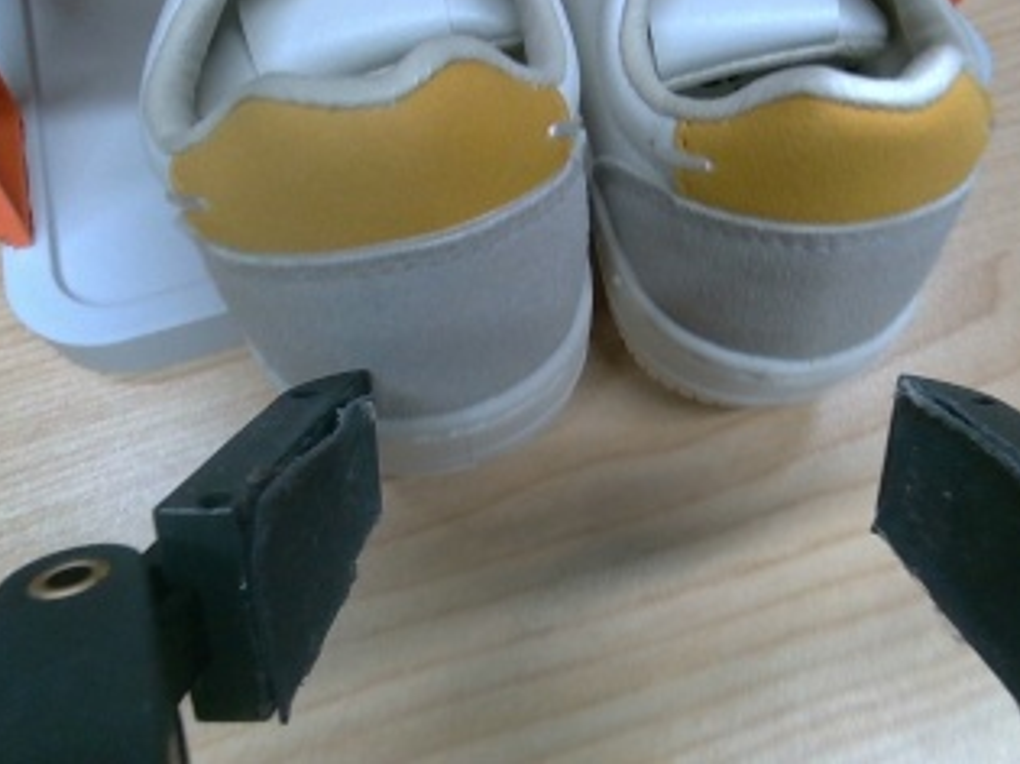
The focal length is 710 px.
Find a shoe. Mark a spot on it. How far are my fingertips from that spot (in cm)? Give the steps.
Where the fingertips would meet: at (623, 422), depth: about 11.4 cm
Shoe: at (364, 134), depth: about 7.4 cm
Forward = object depth - fingertip depth = 7.4 - 11.4 = -4.0 cm
Right of the fingertips: about -3.1 cm
Down from the fingertips: about -3.3 cm
Total distance = sqrt(forward^2 + right^2 + down^2) = sqrt((-4.0)^2 + (-3.1)^2 + (-3.3)^2) = 6.0 cm
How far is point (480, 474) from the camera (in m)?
0.14
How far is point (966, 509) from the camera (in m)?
0.08
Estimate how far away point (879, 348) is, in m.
0.12
